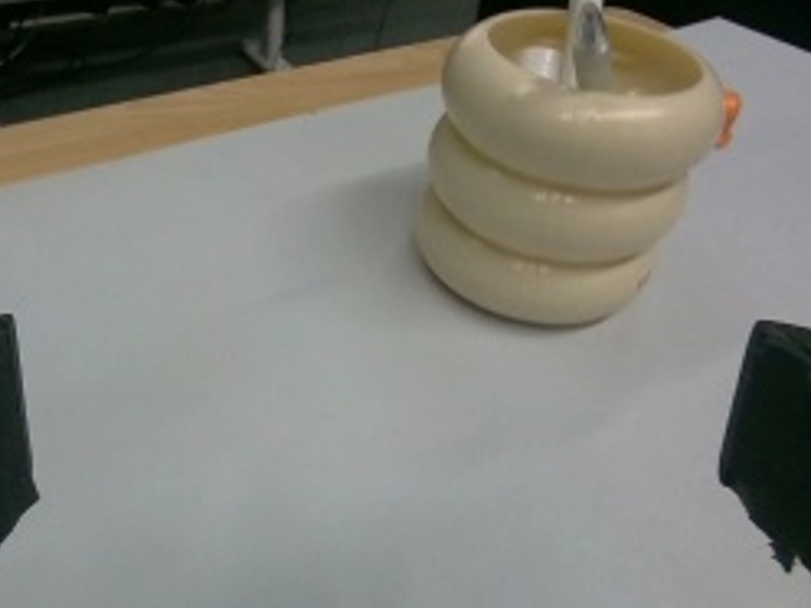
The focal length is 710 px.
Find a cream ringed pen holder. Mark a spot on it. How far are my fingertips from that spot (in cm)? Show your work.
Where the fingertips would meet: pixel (372, 359), depth ≈ 11.2 cm
Cream ringed pen holder: pixel (560, 161), depth ≈ 23.9 cm
Forward = object depth − fingertip depth = 23.9 − 11.2 = 12.7 cm
Right of the fingertips ≈ 7.6 cm
Down from the fingertips ≈ -5.9 cm
Distance = √(forward² + right² + down²) = √(12.7² + 7.6² + (-5.9)²) = 15.9 cm
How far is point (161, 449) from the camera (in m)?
0.237
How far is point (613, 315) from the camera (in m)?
0.302
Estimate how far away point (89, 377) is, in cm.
25.7
